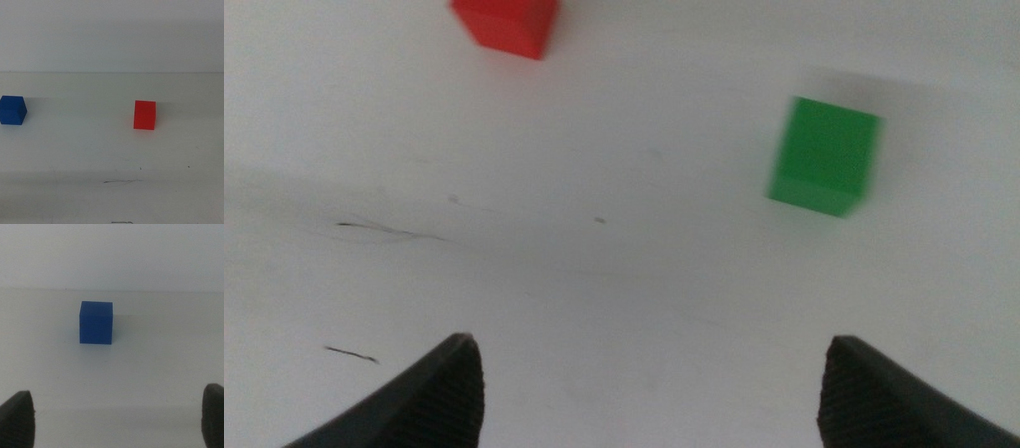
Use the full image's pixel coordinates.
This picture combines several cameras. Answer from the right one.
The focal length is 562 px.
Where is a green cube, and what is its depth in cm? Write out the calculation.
Pixel: (824, 157)
Edge pixels: (812, 209), (839, 106)
Apparent size = √((839 − 812)² + (209 − 106)²) = 106 px
Physical size ≈ 6.3 cm
Distance = focal length × physical size / apparent size = 562 × 6.3 / 106 = 33.4 cm
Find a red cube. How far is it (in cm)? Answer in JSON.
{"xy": [507, 25], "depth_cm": 36.7}
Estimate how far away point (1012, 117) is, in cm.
35.5
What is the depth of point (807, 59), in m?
0.38
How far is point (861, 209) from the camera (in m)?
0.35
